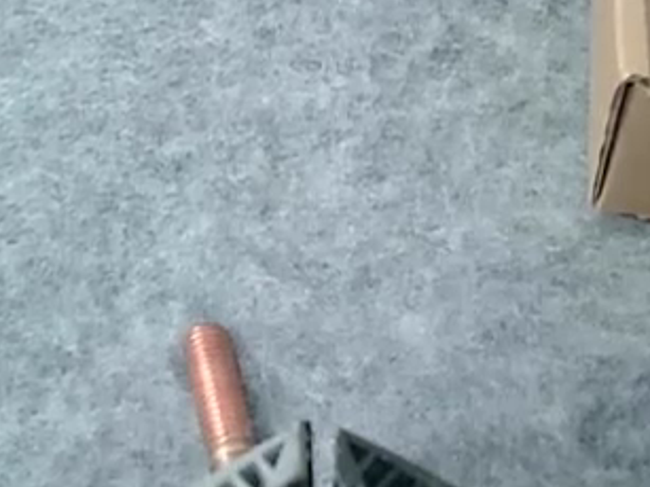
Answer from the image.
In this photo, of the spot at 79,168 and the spot at 526,426, the more distant one is the spot at 79,168.
The distance of the spot at 79,168 from the spot at 555,123 is about 10.2 cm.
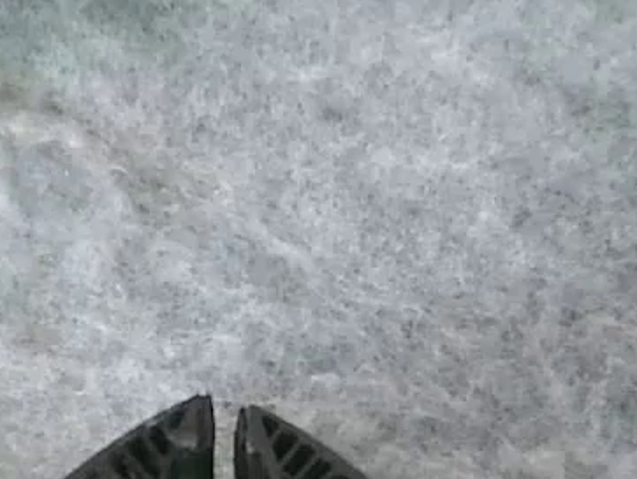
The distance of the spot at 493,391 from the spot at 395,316 is about 2.1 cm.
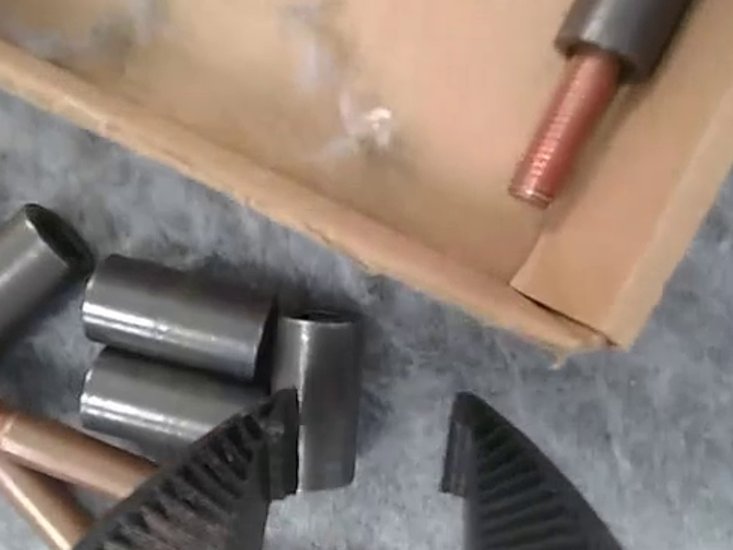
The distance of the spot at 349,123 from the spot at 409,519 is about 8.6 cm.
